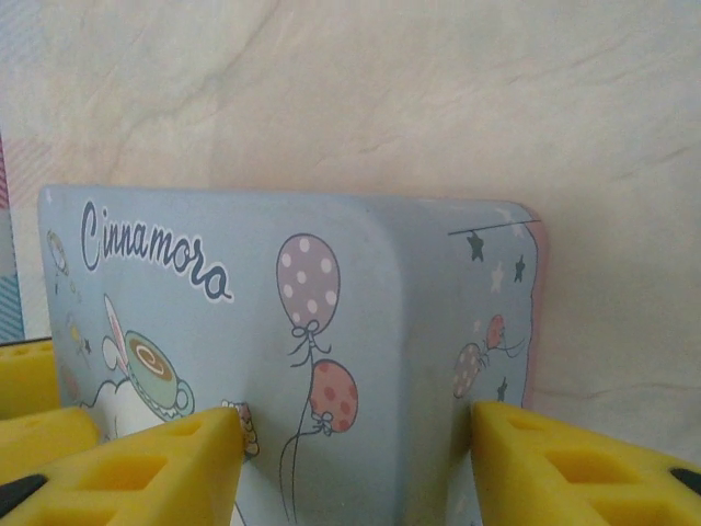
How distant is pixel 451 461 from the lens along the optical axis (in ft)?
0.276

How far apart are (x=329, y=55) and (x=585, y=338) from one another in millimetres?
128

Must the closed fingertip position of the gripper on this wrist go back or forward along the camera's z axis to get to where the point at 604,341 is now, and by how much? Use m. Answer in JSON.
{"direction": "forward", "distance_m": 0.020}

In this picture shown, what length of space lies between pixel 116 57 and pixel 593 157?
0.282m

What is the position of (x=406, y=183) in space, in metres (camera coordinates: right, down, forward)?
(0.021, -0.027, 0.145)

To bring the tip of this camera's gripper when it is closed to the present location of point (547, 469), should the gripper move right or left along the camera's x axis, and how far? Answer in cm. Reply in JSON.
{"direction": "right", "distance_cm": 2.9}

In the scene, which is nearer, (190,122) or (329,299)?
(329,299)

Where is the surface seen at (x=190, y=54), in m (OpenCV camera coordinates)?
(-0.079, -0.107, 0.217)

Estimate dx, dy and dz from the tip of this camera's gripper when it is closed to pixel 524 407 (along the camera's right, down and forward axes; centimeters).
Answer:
(4.9, 0.5, 2.8)

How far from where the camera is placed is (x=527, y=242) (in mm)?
107

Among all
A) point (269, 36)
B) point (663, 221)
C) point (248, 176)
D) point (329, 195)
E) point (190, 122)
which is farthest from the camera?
point (190, 122)

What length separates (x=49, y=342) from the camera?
20.7cm

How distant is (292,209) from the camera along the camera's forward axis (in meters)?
0.078

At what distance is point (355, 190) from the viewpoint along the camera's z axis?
0.523 feet

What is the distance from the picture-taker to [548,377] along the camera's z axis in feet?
0.403

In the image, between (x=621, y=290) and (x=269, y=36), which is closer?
(x=621, y=290)

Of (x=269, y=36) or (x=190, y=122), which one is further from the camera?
(x=190, y=122)

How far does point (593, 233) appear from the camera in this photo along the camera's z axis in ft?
0.364

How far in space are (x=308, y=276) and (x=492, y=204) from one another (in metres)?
0.056

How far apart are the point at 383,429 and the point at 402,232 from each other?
0.105 feet

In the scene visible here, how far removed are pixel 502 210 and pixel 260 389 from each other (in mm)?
69

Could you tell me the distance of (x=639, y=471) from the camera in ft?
0.205

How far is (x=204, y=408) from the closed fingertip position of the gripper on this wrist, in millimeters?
38

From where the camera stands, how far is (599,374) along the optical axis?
114 mm

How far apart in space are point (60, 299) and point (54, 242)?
0.074 feet

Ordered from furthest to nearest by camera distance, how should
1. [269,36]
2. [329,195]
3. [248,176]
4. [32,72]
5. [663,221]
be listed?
[32,72] > [248,176] > [269,36] > [663,221] > [329,195]

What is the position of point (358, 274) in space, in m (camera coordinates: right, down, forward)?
(0.002, 0.002, 0.070)
